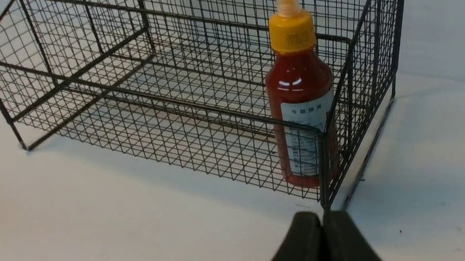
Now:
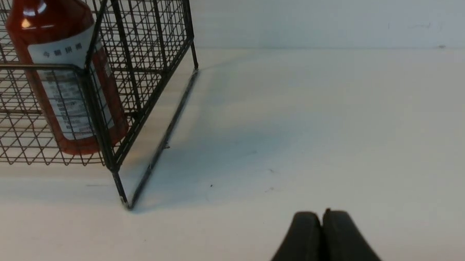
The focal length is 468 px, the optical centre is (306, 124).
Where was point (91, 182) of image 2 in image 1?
[299, 201]
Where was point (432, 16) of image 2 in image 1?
out of view
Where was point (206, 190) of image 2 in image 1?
[396, 235]
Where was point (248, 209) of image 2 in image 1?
out of view
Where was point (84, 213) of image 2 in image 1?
hidden
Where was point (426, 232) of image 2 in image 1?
out of view
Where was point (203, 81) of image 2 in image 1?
[398, 111]
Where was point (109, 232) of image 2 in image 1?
hidden
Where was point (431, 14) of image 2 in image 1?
out of view
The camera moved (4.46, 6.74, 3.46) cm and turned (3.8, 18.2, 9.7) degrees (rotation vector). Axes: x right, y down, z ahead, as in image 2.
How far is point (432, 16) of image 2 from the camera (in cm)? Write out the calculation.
In image 1: out of view, so can't triangulate
Depth ≈ 55.7 cm
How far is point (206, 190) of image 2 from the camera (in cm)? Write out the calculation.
In image 1: (396, 235)
Lens distortion: small
With the camera's turn undone = (396, 235) rotated by (-3.8, -18.2, -9.7) degrees = (267, 262)
Parallax in y = 262 - 190 = 72 px
Pixels from centre = 262 - 124 = 138 px
Depth = (focal length · move down - pixels from centre · move ahead) / parallax = (468 · 6.74 - 138 · 3.46) / 72 = (3154.32 - 477.48) / 72 = 2676.84 / 72 = 37.2 cm
